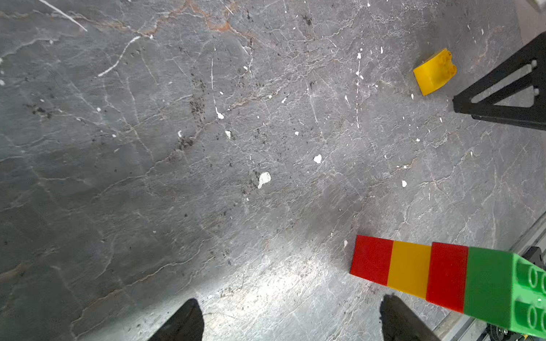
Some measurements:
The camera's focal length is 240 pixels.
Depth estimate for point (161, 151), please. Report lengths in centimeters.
around 15.0 centimeters
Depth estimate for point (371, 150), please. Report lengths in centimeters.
around 22.6 centimeters
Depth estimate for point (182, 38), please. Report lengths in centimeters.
around 16.3 centimeters
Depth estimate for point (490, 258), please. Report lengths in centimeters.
around 10.7 centimeters
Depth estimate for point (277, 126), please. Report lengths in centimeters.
around 18.5 centimeters
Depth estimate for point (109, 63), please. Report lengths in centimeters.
around 14.4 centimeters
